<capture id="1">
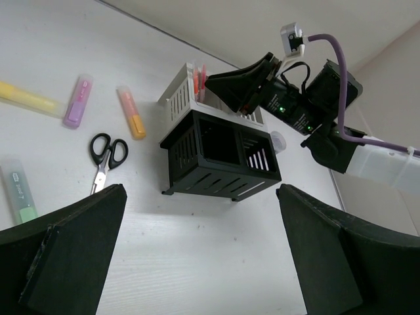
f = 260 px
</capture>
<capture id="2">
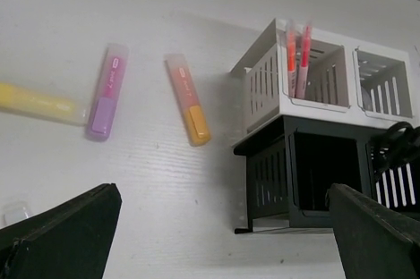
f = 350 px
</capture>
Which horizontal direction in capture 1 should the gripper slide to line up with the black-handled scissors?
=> left
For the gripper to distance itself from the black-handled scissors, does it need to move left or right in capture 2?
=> left
